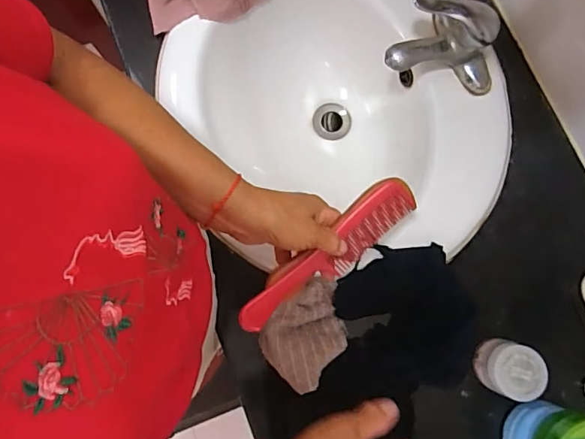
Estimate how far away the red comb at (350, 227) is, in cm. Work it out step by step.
Opposite edges: (245, 330), (408, 186)
Real size: about 21.7 cm
Size in the image = sqrt((408 - 245)^2 + (330 - 186)^2) = 217 px
Focal length: about 460 px
Depth = focal length * real size / size in the image = 460 * 21.7 / 217 = 46.0 cm
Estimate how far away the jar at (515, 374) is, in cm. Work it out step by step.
Opposite edges: (474, 370), (548, 370)
Real size: about 8.4 cm
Size in the image = 548 - 474 = 74 px
Depth = focal length * real size / size in the image = 460 * 8.4 / 74 = 52.2 cm
